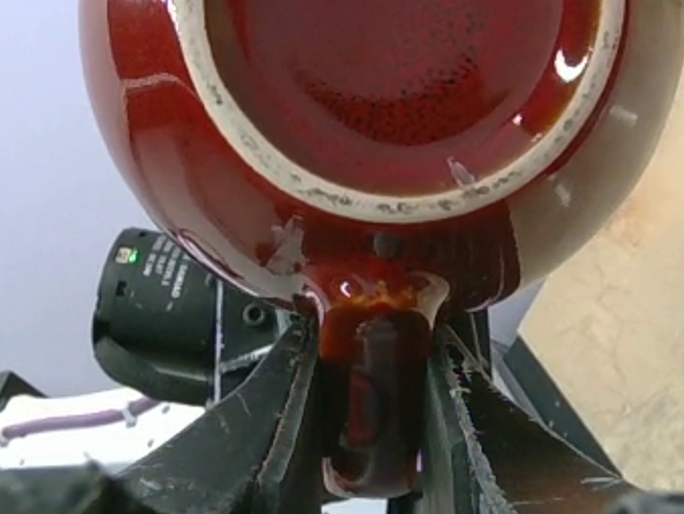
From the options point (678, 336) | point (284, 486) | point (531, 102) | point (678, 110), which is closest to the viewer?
point (284, 486)

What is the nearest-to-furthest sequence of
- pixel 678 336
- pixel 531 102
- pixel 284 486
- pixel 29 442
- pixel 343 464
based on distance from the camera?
pixel 284 486 < pixel 531 102 < pixel 343 464 < pixel 29 442 < pixel 678 336

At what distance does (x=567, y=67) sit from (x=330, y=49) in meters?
0.030

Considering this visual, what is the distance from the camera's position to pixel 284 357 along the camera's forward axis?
0.121 m

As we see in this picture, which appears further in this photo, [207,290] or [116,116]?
[207,290]

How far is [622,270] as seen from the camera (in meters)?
0.638

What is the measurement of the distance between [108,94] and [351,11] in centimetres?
3.5

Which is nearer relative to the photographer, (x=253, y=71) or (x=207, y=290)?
(x=253, y=71)

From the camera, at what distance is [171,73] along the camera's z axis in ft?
0.335

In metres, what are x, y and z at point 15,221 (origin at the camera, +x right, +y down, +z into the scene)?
(-0.284, -0.031, 0.705)

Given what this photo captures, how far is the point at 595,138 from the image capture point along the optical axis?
10.2 centimetres

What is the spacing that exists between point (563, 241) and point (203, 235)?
0.052 m

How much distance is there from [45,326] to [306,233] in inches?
27.20

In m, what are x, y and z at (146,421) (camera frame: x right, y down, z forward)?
(-0.099, 0.084, 0.411)

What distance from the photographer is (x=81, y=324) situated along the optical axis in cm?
74.2

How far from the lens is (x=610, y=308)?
637 mm

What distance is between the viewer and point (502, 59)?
0.329ft

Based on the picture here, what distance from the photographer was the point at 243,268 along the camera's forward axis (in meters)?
0.118

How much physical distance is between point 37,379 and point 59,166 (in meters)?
0.207

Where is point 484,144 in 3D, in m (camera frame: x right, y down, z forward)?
(0.018, -0.014, 0.101)

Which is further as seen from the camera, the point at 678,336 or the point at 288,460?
the point at 678,336

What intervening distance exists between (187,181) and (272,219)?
0.013 meters

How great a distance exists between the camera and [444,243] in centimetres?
10.8
